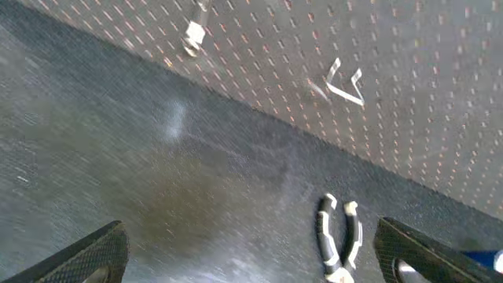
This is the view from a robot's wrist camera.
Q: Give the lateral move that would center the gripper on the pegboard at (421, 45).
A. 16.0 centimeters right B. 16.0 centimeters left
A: A. 16.0 centimeters right
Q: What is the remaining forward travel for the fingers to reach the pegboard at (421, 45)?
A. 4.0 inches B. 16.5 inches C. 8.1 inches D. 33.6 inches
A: C. 8.1 inches
